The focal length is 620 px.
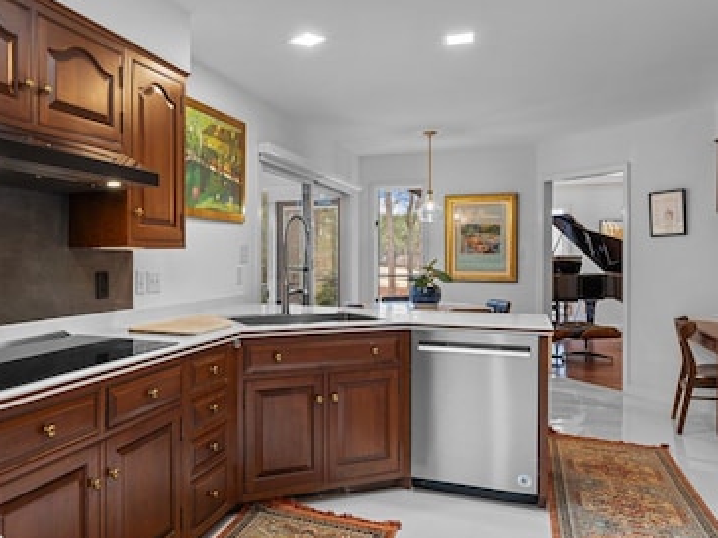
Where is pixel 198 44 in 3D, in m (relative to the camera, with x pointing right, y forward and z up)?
(-0.87, 3.26, 1.22)

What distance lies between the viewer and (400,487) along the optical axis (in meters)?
3.23

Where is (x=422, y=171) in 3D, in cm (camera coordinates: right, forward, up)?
(66, 703, 109)

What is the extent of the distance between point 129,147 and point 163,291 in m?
0.98

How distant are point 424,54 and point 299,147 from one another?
1.78 meters

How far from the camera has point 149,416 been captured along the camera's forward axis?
2053mm

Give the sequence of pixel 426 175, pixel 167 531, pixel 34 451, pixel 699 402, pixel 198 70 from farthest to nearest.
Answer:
pixel 426 175, pixel 699 402, pixel 198 70, pixel 167 531, pixel 34 451

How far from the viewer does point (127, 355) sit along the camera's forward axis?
6.49 feet

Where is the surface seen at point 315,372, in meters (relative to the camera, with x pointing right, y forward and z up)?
(-0.22, 2.97, -0.50)

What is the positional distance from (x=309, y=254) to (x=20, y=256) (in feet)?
11.4

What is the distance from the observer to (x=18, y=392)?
1.46 m

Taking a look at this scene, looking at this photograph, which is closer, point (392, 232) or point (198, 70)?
point (198, 70)

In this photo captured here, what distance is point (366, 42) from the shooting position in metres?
3.38

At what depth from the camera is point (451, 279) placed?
20.9ft

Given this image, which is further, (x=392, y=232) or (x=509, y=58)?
(x=392, y=232)

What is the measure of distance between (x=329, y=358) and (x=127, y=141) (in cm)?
137

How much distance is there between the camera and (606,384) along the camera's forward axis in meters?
6.21

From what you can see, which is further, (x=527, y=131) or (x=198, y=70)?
(x=527, y=131)

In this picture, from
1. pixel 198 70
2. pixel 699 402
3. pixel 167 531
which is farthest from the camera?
pixel 699 402

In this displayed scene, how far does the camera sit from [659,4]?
3062 mm

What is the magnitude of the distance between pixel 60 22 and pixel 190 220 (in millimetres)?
1524

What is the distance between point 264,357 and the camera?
2.83m

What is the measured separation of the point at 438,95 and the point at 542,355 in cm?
228
